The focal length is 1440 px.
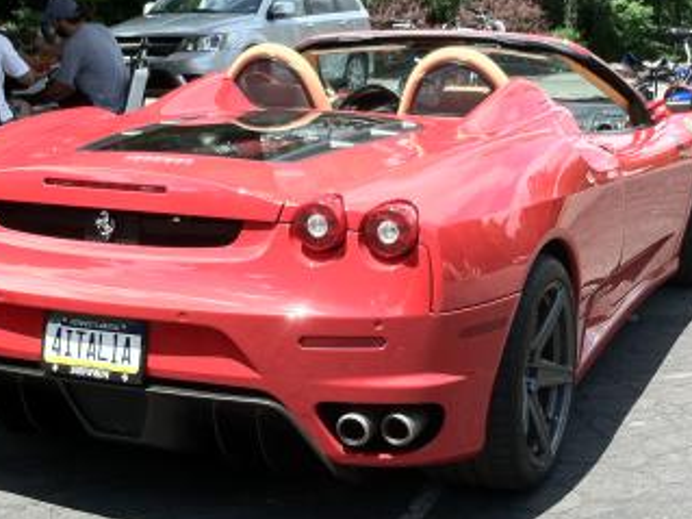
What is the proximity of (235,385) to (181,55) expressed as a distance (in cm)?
1350

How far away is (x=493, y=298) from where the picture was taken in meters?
3.97

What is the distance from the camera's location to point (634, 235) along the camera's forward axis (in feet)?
18.3

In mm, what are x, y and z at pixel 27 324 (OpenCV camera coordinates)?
(-895, 183, 4036)

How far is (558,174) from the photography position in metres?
4.58

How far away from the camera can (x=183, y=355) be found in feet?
12.7

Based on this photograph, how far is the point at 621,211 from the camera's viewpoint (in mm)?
5307

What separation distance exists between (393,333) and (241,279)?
1.44 ft

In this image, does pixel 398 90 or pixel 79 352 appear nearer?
pixel 79 352

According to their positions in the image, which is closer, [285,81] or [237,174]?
[237,174]

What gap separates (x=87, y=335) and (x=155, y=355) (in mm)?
206

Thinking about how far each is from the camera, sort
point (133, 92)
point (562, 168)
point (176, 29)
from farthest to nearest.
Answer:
point (176, 29) → point (133, 92) → point (562, 168)

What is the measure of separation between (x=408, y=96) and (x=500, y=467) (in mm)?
1587

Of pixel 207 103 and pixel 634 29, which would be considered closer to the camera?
pixel 207 103

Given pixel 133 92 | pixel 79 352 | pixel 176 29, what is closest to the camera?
pixel 79 352

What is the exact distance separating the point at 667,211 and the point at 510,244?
2.30m

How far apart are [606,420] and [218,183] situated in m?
1.97

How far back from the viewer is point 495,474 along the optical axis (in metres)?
4.22

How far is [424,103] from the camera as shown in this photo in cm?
520

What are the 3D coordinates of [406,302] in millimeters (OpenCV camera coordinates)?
(159, 114, 3754)

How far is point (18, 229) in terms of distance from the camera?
423 centimetres

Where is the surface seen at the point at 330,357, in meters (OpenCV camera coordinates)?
(-0.04, 0.26, 3.75)

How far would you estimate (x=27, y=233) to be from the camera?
13.8 ft
